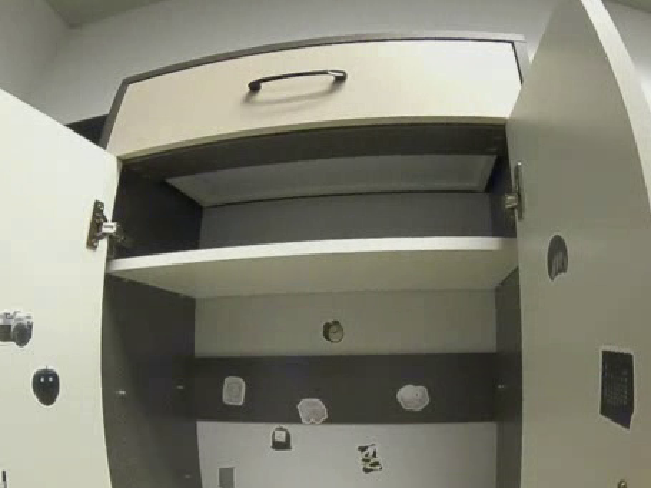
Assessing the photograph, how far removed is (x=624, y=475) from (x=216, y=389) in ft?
2.142

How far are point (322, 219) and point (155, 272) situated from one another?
30.6 centimetres

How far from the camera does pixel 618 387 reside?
0.176 m

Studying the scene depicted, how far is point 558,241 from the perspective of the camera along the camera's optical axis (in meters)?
0.294

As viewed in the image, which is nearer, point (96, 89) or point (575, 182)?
point (575, 182)

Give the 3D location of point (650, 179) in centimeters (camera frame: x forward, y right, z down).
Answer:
(16.4, 13.7, -4.1)

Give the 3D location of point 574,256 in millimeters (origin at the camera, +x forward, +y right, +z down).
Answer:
(259, 154, 3)

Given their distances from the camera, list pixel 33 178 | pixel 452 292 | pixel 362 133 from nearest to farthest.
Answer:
pixel 33 178 < pixel 362 133 < pixel 452 292

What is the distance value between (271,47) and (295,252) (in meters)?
0.319

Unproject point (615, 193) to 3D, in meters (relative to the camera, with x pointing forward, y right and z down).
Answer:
(0.196, 0.140, -0.037)

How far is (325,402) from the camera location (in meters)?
0.671

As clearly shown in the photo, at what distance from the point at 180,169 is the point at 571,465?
566 millimetres

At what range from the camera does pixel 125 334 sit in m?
0.526

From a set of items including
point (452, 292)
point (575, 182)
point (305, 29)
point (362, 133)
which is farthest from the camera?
point (305, 29)

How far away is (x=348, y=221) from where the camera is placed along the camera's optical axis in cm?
74.7

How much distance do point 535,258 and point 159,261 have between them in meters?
0.390

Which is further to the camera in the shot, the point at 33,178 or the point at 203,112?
the point at 203,112

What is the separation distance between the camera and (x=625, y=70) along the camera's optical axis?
18.6 centimetres

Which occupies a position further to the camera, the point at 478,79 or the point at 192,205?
the point at 192,205

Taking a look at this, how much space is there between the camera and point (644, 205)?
164 mm

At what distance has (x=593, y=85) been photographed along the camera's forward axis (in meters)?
0.215

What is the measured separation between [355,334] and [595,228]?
0.519m

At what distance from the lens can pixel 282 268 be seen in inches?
20.86
